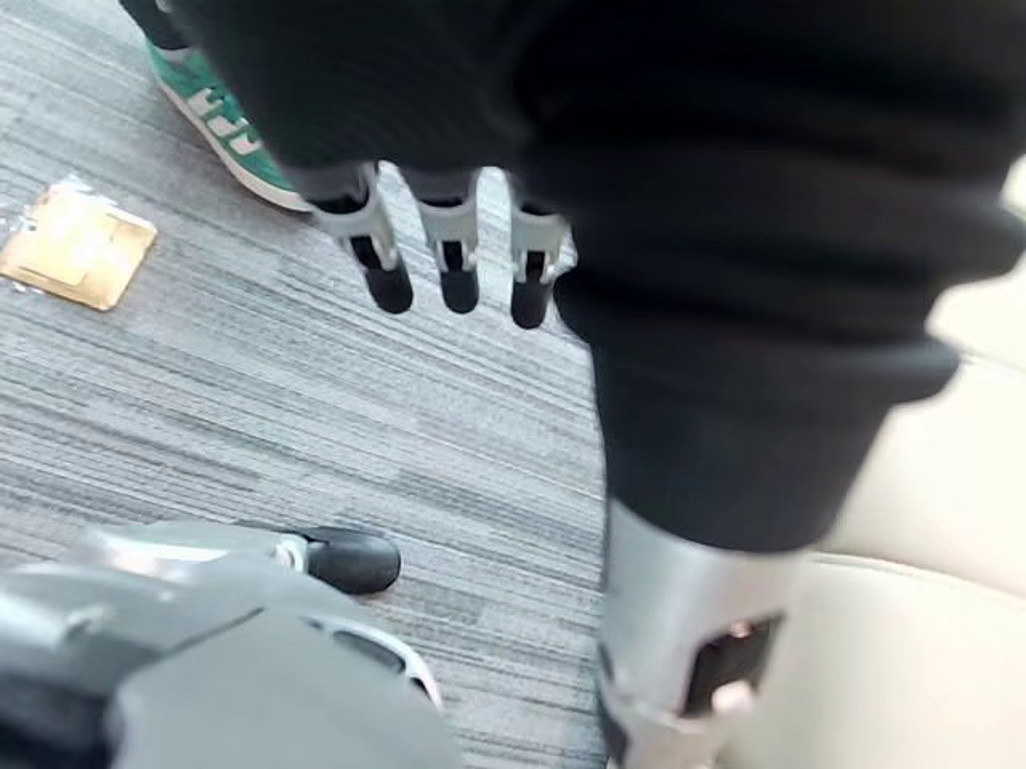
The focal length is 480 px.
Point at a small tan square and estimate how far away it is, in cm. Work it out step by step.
Location: (71, 241)
Endpoints: (56, 292), (99, 199)
Size in pixels = √((99 − 56)² + (292 − 199)²) = 102 px
Actual size ≈ 10.6 cm
Depth = focal length × actual size / size in pixels = 480 × 10.6 / 102 = 49.9 cm
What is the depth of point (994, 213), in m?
0.06
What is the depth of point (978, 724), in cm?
29.7
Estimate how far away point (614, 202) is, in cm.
6.2
